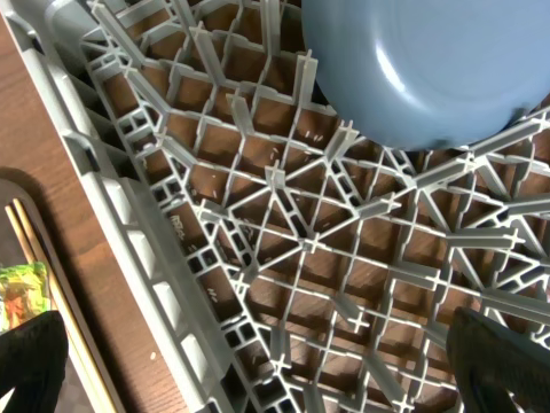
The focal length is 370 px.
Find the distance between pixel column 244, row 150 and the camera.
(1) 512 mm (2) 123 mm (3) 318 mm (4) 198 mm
3
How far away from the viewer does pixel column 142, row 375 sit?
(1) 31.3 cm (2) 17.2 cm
1
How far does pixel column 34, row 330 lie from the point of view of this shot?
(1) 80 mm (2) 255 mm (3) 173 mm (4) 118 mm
1
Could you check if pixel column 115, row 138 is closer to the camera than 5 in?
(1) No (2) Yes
1
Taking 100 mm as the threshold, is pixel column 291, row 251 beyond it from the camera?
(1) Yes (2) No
1
